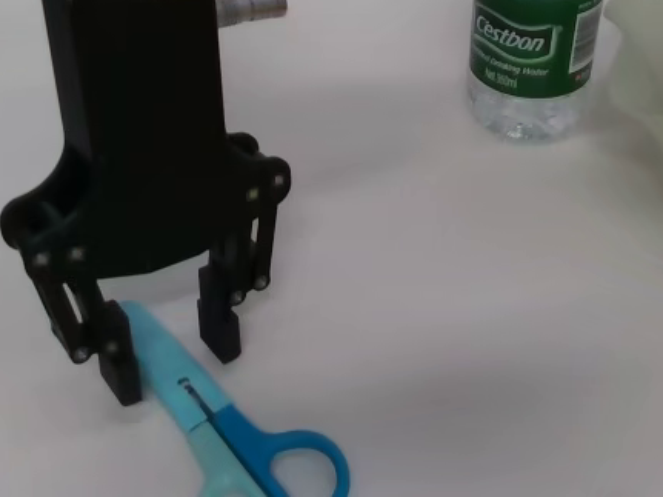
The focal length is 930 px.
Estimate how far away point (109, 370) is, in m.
0.32
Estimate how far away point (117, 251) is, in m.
0.28
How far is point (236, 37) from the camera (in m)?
0.53
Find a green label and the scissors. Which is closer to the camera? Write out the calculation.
Green label: pixel (531, 42), depth ≈ 41.6 cm
Scissors: pixel (237, 454), depth ≈ 31.4 cm
Compare the depths: 31.4 < 41.6
Answer: scissors
